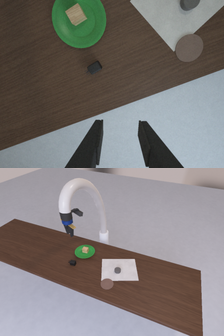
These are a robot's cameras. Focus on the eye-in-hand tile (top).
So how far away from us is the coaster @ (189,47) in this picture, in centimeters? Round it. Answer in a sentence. The coaster @ (189,47) appears at a camera distance of 40 cm.
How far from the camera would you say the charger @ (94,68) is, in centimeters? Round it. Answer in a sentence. The z-distance from the camera to the charger @ (94,68) is 39 cm.
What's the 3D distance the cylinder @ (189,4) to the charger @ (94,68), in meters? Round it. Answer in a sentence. A straight line from the cylinder @ (189,4) to the charger @ (94,68) would be 0.33 m long.
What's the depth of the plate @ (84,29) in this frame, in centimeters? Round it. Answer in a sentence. The z-distance from the camera to the plate @ (84,29) is 39 cm.
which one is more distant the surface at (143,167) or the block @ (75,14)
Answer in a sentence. For the surface at (143,167) versus the block @ (75,14), the deeper object is the surface at (143,167).
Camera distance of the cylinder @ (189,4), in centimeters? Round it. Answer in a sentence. Looking through the camera, the cylinder @ (189,4) is about 35 cm away.
